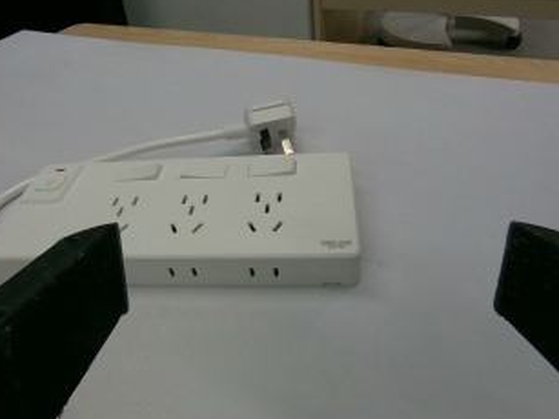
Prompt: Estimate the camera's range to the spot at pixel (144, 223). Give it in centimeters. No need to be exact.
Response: It's about 22 cm away.

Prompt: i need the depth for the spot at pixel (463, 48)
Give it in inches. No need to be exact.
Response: Maybe 71 in.

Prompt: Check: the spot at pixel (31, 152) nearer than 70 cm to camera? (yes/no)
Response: yes

